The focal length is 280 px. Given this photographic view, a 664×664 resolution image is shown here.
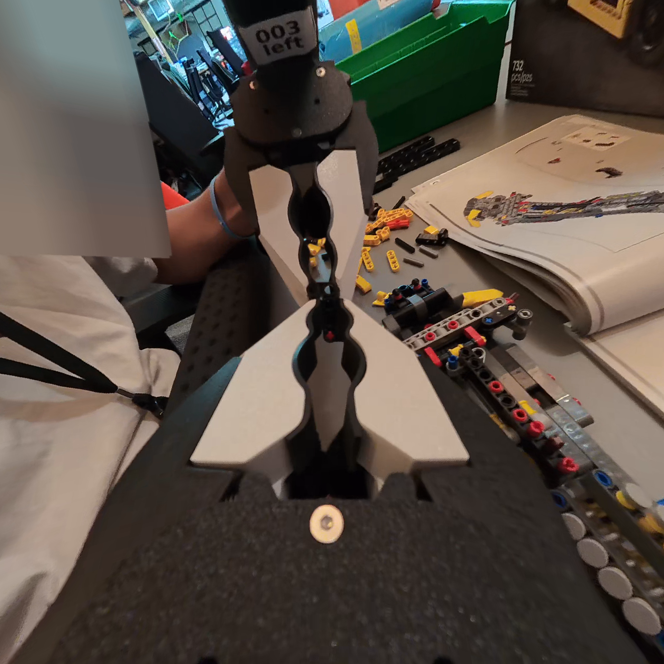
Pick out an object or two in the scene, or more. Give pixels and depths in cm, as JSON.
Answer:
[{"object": "green bin", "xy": [431, 82], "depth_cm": 38.4}]

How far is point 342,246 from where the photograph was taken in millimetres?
156

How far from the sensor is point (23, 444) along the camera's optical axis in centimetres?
20.1

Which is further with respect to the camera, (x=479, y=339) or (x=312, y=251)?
(x=312, y=251)

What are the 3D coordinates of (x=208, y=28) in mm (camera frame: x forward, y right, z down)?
(4349, -1930, -4732)

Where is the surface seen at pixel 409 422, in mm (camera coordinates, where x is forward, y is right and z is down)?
(72, 20, 24)

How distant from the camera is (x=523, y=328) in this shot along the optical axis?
17.1 centimetres

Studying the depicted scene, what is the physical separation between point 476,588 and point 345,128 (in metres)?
0.203

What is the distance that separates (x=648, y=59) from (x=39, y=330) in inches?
23.52

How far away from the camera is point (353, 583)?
43 millimetres

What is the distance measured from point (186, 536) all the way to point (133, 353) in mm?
293

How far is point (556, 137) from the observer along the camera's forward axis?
310 mm

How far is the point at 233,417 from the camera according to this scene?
7.4cm

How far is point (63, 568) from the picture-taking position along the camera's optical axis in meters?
0.184

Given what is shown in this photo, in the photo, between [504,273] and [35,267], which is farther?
[35,267]

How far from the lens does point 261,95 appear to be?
0.168 m

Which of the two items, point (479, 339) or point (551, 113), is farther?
point (551, 113)

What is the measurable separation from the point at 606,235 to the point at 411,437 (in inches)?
8.06
